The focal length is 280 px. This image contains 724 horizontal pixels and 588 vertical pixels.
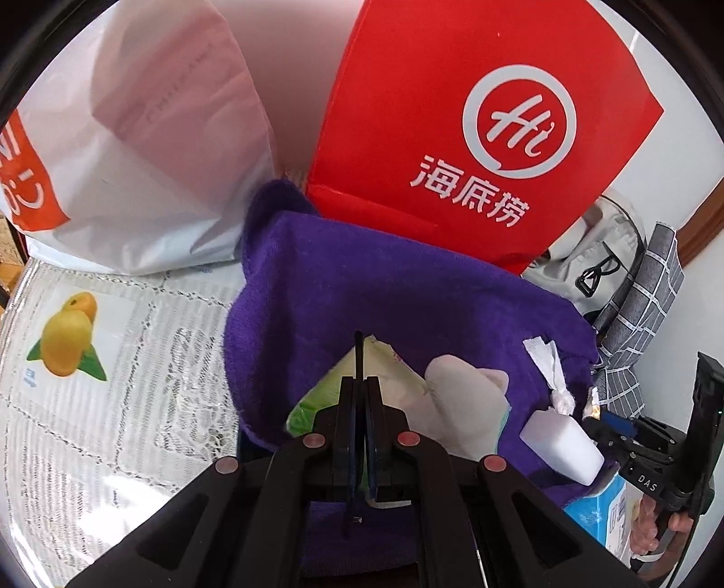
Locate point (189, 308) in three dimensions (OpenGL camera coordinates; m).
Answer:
(-0.110, 0.004, -0.158)

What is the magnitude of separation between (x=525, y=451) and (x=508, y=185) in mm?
213

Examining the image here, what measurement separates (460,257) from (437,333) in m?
0.066

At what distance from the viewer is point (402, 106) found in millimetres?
124

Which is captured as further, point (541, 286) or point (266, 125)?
point (541, 286)

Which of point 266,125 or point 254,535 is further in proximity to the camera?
point 266,125

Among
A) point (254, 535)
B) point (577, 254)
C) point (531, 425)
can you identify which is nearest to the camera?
point (254, 535)

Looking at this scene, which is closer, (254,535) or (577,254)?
(254,535)

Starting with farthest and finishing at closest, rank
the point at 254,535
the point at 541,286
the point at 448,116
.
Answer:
the point at 541,286
the point at 448,116
the point at 254,535

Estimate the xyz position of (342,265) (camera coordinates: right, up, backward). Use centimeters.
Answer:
(-1.1, 3.3, -19.1)

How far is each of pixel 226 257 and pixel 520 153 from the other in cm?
21.1

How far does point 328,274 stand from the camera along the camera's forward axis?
189mm

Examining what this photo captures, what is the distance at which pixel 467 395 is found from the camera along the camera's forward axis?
0.093 metres

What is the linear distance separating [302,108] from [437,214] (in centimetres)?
15.5

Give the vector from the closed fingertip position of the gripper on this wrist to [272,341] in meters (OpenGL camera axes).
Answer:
(-0.045, 0.020, -0.013)

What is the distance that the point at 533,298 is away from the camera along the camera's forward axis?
0.822 feet

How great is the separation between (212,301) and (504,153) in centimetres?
21.6

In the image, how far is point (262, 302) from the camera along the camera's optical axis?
0.473 feet

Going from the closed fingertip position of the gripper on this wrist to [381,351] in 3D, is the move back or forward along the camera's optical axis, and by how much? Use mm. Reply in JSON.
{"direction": "forward", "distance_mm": 25}

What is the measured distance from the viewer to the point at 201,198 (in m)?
0.124

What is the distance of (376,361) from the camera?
0.496 feet

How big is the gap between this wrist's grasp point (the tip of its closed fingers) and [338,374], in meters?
0.018

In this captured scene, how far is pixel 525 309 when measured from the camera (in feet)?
0.840

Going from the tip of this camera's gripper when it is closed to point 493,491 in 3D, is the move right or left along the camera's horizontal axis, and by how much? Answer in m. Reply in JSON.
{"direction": "right", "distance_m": 0.034}

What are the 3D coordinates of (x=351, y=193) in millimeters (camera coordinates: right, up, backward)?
(-4, 85, -184)

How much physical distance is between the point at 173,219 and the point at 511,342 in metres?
0.284

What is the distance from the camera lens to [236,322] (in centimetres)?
13.5
